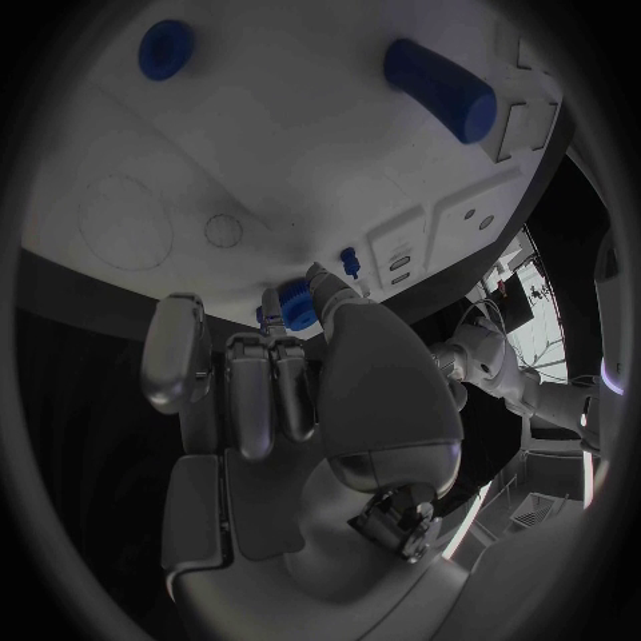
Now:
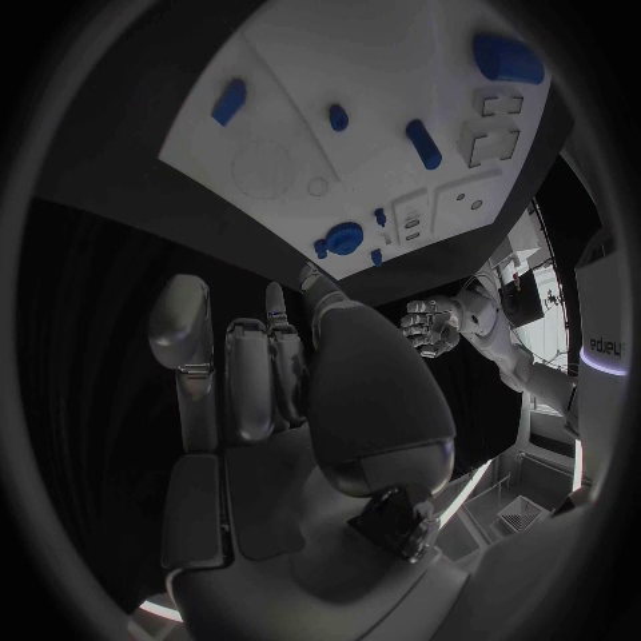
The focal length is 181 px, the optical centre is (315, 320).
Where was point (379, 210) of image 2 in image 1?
[348, 251]
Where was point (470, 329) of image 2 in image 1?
[478, 376]
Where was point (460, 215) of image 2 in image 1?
[462, 239]
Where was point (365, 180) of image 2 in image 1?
[311, 203]
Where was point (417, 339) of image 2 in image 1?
hidden
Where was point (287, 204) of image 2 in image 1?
[187, 270]
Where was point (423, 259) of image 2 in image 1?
[412, 298]
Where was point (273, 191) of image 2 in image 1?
[153, 255]
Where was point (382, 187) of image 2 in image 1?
[347, 212]
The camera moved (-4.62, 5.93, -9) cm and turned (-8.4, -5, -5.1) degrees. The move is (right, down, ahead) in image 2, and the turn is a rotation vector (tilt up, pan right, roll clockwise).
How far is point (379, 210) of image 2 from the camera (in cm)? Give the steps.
Match in image 1: (348, 251)
Lens distortion: too large to triangulate
Depth by eye ≈ 22.7 cm
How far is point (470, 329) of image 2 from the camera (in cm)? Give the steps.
Match in image 1: (478, 376)
Lens distortion: too large to triangulate
Depth by eye ≈ 33.0 cm
